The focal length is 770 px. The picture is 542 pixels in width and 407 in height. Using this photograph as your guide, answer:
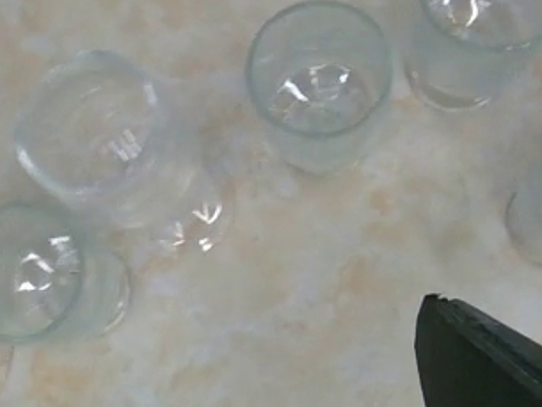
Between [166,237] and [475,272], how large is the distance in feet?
0.594

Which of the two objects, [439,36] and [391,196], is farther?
[391,196]

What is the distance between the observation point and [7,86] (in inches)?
19.41

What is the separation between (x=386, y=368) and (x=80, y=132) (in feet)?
0.754

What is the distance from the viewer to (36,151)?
29.7 centimetres

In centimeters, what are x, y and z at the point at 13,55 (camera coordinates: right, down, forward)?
(-17.1, -9.8, 49.7)

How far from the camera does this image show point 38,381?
17.90 inches

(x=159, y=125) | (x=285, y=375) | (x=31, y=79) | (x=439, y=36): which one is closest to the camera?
(x=159, y=125)

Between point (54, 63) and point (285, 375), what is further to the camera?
point (54, 63)

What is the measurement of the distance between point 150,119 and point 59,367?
0.709ft

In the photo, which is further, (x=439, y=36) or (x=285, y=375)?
(x=285, y=375)

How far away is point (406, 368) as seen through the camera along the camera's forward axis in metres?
0.439

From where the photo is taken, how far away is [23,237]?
46.4 cm

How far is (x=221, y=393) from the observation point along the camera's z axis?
445mm

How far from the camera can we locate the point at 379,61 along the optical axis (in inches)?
14.77

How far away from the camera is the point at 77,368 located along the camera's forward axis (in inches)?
17.89

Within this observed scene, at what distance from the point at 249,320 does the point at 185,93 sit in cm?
14.7

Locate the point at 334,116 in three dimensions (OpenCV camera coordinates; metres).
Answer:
(0.035, -0.049, 0.441)

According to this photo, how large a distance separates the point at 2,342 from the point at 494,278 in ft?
0.950

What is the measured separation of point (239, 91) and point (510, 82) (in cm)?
16.1

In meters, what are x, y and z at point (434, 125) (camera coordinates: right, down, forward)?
(0.095, -0.046, 0.464)

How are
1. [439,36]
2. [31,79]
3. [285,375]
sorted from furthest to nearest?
1. [31,79]
2. [285,375]
3. [439,36]

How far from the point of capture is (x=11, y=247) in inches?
18.27
